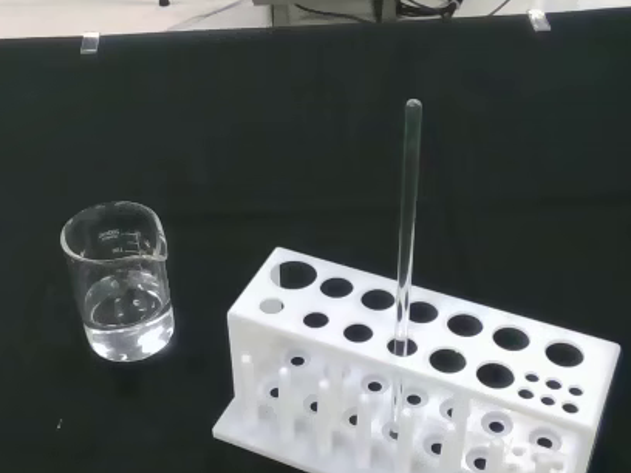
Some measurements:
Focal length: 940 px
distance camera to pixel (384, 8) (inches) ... 102.2
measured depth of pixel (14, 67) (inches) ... 39.5
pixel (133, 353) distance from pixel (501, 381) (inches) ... 10.4
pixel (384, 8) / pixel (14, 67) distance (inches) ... 68.1
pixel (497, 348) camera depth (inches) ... 22.1
